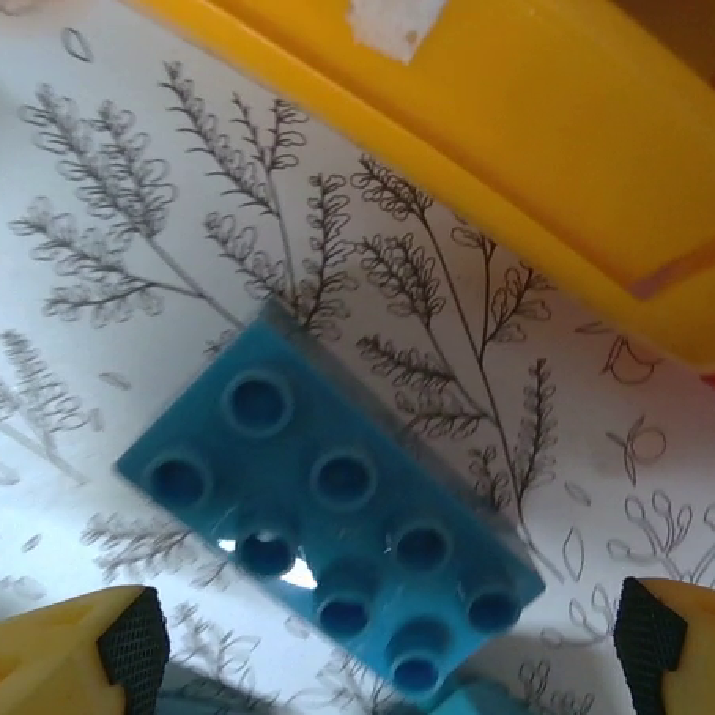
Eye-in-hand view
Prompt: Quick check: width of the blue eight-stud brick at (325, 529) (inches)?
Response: 1.4 in

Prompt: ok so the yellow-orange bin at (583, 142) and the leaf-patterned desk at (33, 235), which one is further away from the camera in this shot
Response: the leaf-patterned desk

